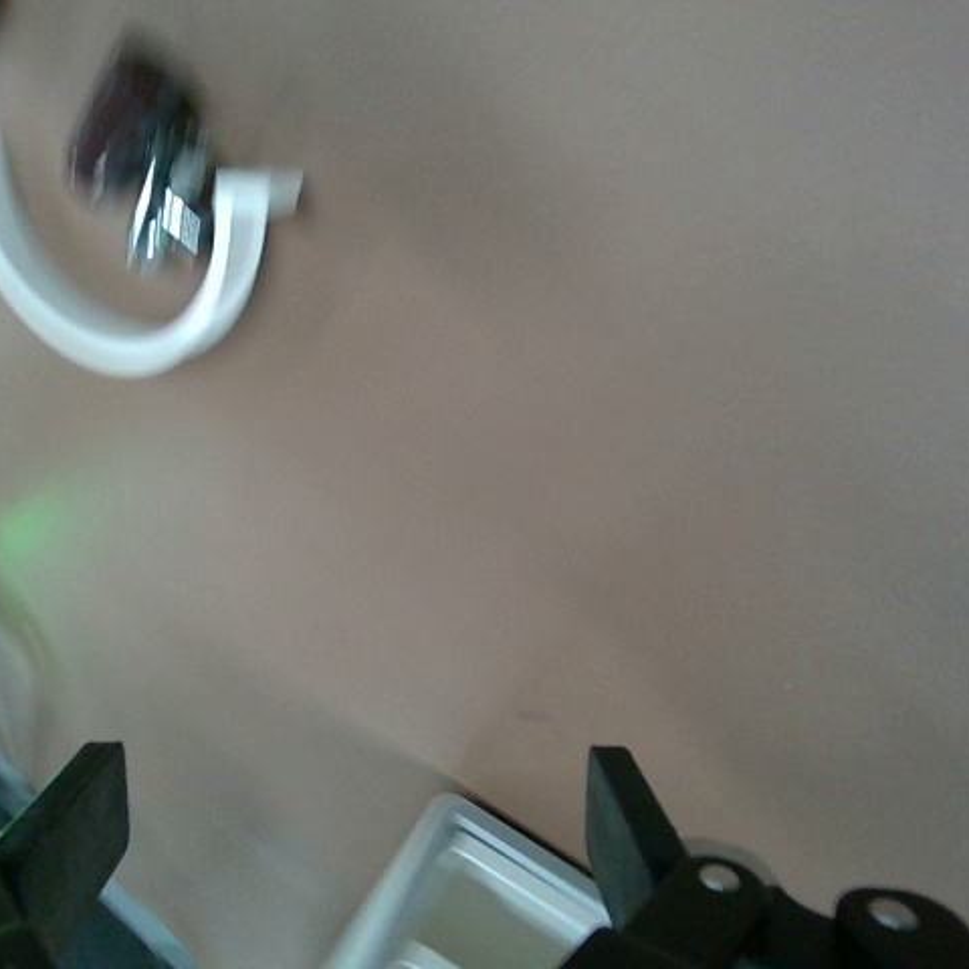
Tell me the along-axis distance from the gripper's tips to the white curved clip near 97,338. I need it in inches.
8.8
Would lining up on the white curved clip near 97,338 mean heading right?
no
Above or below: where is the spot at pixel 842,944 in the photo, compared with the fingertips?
below
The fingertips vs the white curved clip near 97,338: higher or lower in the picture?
lower
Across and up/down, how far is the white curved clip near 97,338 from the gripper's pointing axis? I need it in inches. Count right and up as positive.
(-5.5, 4.7)
